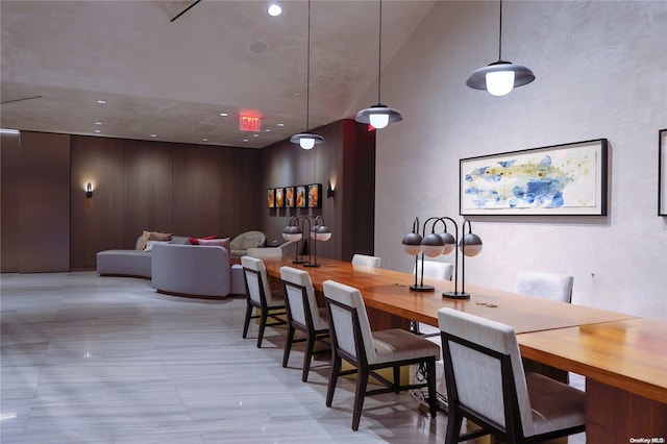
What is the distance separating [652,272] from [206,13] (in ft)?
19.3

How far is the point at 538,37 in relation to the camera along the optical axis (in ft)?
17.0

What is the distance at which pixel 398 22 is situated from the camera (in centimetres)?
697

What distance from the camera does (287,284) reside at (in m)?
4.16

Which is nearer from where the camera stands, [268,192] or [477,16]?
[477,16]

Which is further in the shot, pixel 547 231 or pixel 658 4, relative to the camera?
pixel 547 231

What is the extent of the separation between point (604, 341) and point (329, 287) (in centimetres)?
161

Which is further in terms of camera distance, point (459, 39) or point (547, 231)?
point (459, 39)

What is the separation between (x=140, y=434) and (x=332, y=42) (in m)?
5.80

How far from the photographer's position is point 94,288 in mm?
9000

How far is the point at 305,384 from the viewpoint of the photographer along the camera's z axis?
3.98 metres

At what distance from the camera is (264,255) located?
652 centimetres

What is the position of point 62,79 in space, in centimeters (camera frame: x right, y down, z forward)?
(-377, -197, 700)

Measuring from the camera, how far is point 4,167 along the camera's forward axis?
1081 cm

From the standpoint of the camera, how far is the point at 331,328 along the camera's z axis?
3.45 m

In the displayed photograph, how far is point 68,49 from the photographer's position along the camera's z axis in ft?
22.1

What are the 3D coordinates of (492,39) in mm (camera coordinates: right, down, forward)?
(1820, -2095, 5777)

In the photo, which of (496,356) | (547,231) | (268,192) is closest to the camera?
(496,356)

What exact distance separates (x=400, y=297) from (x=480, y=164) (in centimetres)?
303

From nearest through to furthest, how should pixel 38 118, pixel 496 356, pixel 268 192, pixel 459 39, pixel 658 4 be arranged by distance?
pixel 496 356 → pixel 658 4 → pixel 459 39 → pixel 38 118 → pixel 268 192

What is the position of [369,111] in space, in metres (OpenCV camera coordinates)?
(0.31, -0.94, 4.28)

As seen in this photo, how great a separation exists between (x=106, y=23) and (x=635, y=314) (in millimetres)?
6843

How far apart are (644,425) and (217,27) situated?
6.67m
